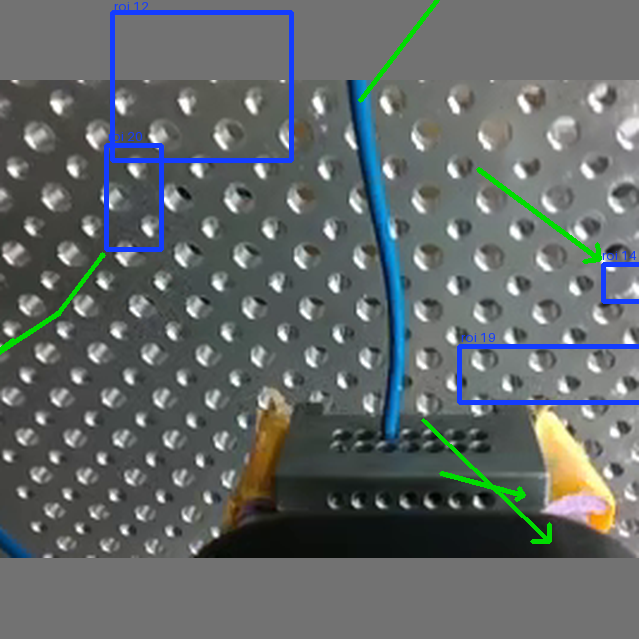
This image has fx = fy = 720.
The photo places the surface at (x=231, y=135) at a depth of 22.8 centimetres.
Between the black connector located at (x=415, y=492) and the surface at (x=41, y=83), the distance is 18.0 centimetres.
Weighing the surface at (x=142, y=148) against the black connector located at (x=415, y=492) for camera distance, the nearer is the black connector located at (x=415, y=492).
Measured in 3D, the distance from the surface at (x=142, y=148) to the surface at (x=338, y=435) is 14.1 centimetres.
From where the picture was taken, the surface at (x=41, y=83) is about 22.8 centimetres away.
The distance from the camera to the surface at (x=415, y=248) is 23.4 centimetres.
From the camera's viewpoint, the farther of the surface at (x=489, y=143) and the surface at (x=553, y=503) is the surface at (x=489, y=143).
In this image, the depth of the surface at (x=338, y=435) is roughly 12.7 centimetres.
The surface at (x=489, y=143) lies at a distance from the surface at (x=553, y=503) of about 13.0 centimetres.
